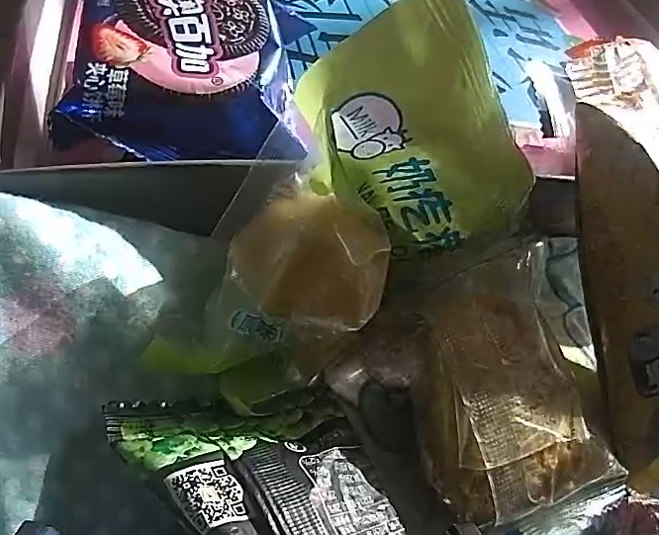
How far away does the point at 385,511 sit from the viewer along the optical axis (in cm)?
11.1

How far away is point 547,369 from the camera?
131 millimetres

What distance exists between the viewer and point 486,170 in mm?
117

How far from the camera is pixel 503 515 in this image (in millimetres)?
119

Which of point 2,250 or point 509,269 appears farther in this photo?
point 509,269

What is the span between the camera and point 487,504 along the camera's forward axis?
4.65 inches

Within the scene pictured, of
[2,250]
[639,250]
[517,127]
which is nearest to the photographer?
[2,250]

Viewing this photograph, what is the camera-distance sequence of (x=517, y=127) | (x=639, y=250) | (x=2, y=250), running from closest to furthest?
(x=2, y=250) < (x=639, y=250) < (x=517, y=127)

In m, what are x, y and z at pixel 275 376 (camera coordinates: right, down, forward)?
(-0.011, 0.022, 0.124)

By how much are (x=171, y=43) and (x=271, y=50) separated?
0.078ft

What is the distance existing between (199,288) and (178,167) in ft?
0.08

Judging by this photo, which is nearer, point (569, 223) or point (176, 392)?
point (176, 392)

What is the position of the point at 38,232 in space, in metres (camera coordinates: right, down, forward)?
(-0.057, -0.008, 0.111)

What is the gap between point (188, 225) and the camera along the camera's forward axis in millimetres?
135

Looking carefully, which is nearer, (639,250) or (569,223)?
(639,250)

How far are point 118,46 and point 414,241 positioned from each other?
3.11 inches

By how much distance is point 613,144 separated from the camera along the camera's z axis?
4.90 inches

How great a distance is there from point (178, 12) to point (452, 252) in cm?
8.8

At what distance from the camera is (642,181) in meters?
0.12

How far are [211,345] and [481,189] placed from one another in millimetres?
62

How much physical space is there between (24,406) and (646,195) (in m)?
0.14

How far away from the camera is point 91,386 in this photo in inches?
4.49

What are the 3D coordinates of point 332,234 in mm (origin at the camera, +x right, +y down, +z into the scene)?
(1, -6, 118)
